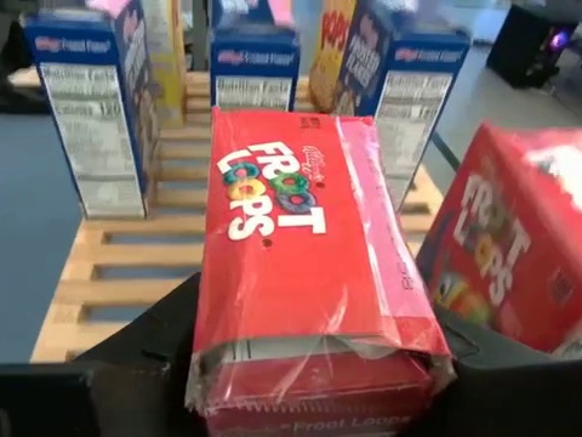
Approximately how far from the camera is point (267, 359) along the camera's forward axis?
0.202 feet

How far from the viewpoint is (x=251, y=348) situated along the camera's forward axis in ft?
0.203

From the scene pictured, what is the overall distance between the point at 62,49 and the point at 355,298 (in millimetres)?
179

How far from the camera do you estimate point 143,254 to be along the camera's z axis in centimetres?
22.7

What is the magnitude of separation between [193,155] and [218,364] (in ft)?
0.855

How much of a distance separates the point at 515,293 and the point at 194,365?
9.1 cm

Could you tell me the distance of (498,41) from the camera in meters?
3.257

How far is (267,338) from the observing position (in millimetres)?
62

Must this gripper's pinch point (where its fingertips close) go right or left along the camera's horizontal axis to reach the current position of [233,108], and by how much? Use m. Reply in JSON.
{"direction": "left", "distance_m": 0.029}

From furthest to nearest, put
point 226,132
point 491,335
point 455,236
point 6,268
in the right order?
point 6,268 > point 455,236 > point 226,132 > point 491,335

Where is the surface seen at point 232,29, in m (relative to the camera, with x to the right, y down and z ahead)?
(-0.026, -0.083, 0.171)

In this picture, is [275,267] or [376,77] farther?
[376,77]

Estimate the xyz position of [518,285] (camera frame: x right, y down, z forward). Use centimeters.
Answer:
(6.1, 1.8, 11.1)

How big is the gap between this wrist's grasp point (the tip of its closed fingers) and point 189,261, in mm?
133

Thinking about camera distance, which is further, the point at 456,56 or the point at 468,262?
the point at 456,56

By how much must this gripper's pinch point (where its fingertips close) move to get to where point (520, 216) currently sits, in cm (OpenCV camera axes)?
(6.2, -1.8, 0.2)

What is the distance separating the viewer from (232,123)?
9.6cm

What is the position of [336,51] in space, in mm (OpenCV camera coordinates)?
(37, -137, 326)

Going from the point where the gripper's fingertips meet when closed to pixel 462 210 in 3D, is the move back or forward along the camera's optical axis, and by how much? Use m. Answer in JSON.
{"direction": "forward", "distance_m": 0.034}

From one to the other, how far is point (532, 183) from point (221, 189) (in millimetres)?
84

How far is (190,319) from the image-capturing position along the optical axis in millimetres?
70

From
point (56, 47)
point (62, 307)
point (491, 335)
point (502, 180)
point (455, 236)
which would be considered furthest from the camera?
point (62, 307)

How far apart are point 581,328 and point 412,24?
158 mm

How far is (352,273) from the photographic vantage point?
7.0 cm

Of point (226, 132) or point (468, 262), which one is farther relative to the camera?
point (468, 262)

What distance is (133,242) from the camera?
0.792 feet

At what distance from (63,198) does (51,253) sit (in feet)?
0.311
